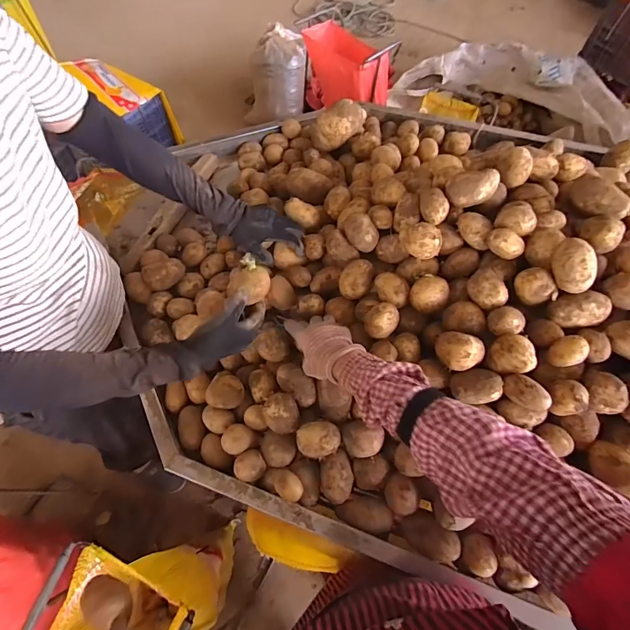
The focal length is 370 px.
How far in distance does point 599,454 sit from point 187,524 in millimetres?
1221

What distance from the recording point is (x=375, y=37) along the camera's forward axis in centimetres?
231.4

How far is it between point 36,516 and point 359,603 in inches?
48.59

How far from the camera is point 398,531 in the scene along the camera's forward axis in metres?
0.540

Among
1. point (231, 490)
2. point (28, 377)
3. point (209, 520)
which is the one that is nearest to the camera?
point (28, 377)

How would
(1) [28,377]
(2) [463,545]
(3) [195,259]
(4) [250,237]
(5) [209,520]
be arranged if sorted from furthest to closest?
(5) [209,520] > (3) [195,259] > (4) [250,237] > (2) [463,545] > (1) [28,377]

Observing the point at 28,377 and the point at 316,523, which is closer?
the point at 28,377

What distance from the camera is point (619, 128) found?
144.7cm

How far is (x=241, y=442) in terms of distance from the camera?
1.817 ft

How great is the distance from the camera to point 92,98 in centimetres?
56.1

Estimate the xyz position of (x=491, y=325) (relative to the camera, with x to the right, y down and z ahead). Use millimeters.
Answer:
(251, 14, 519)

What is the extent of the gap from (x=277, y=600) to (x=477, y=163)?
129.9cm

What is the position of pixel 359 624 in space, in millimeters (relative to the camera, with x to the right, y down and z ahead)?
(46, 321, 379)

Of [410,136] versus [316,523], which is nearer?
[316,523]

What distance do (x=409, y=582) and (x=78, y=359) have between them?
0.465 metres

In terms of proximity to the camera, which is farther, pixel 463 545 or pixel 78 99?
pixel 78 99

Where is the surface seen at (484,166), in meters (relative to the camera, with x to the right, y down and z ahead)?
(0.306, -0.269, 0.662)

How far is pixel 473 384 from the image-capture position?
1.629ft

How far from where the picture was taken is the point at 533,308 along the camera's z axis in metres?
0.534

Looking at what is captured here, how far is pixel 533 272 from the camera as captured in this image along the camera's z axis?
52.1 centimetres

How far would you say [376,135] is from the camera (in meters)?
0.855

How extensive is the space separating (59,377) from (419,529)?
0.496 m

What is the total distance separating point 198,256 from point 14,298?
0.333 m
